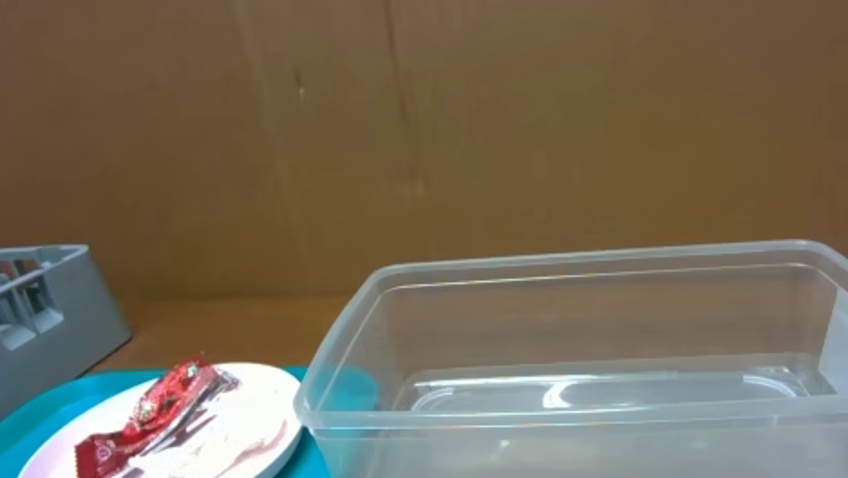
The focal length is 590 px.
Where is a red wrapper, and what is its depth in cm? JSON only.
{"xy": [190, 384], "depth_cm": 44.7}
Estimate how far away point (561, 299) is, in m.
0.42
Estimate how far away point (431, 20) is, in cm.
52.9
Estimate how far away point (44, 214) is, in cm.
69.0
